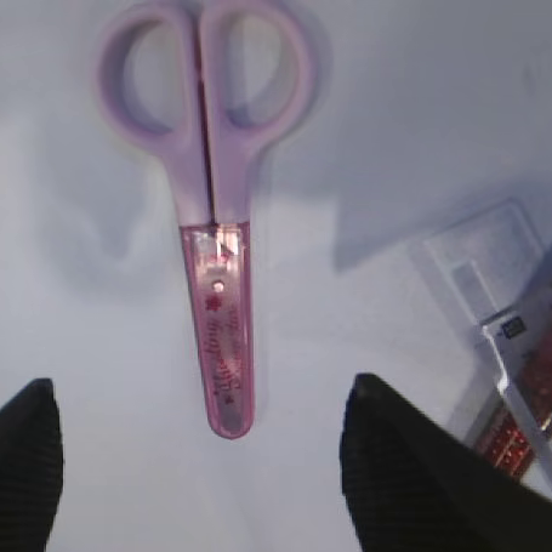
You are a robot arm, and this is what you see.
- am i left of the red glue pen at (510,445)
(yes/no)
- yes
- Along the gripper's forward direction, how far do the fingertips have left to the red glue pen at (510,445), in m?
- 0.03 m
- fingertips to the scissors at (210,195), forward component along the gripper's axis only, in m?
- 0.05 m
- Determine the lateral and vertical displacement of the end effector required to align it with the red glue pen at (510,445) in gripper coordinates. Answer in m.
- right by 0.09 m, then down by 0.04 m
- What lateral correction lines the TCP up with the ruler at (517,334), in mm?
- right by 79 mm
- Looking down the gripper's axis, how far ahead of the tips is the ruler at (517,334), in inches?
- 1 in
